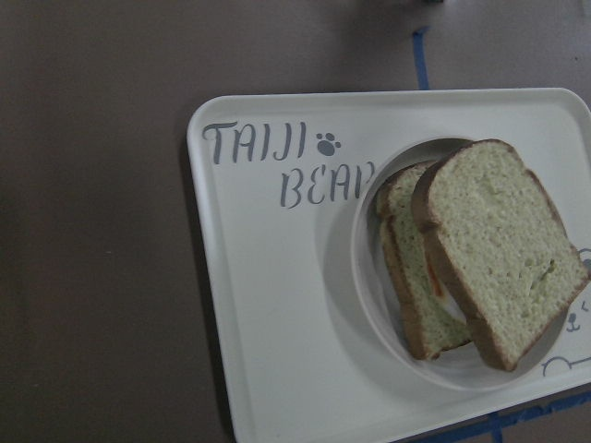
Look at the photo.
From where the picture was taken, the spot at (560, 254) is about 12.8 in away.
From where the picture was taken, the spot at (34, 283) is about 10.7 in away.
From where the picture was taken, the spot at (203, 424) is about 11.3 in away.
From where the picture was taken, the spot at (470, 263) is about 11.6 in away.
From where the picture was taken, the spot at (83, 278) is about 11.0 in away.
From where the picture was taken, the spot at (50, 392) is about 10.4 in away.
